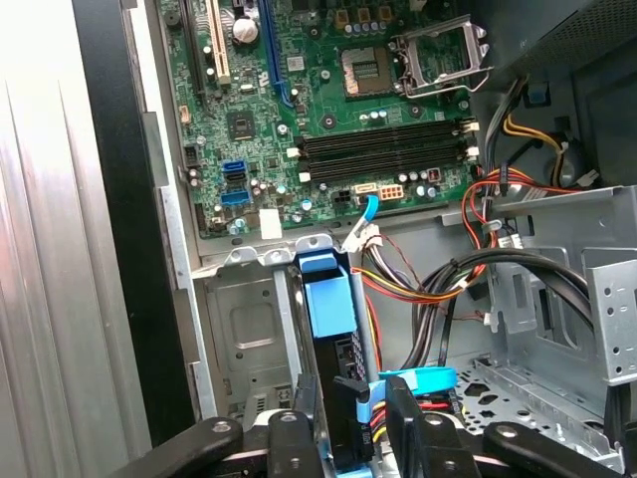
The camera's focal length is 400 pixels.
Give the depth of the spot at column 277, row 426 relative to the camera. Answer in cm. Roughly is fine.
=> Roughly 11cm.
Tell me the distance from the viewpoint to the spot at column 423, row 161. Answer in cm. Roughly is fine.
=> About 33cm.
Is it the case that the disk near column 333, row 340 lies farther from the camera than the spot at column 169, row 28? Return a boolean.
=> false
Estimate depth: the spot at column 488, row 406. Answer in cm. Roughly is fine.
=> The depth is 28cm.
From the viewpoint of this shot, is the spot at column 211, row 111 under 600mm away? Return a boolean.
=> true
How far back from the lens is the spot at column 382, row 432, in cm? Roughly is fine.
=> About 19cm from the camera.
